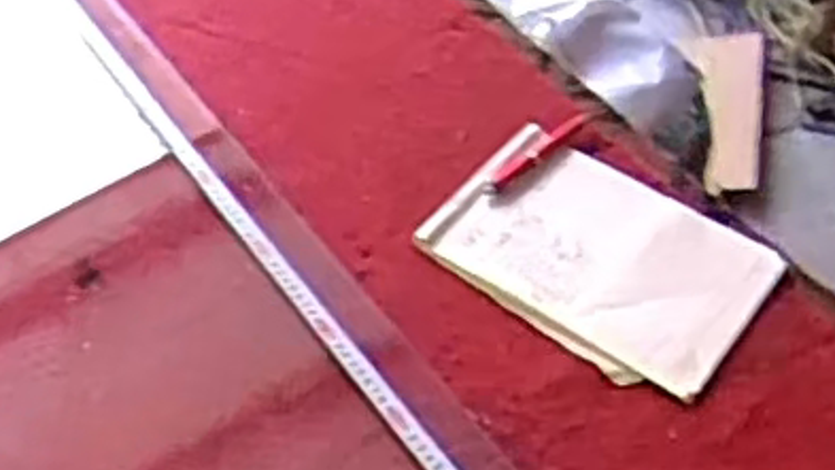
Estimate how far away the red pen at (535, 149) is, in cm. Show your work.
Edges: (487, 189), (590, 113)
Real span across the view ~ 11.7 cm
Apparent span = sqrt((590 - 487)**2 + (189 - 113)**2) = 128 px
Focal length ~ 1210 px
Depth = focal length * real span / apparent span = 1210 * 11.7 / 128 = 110.6 cm
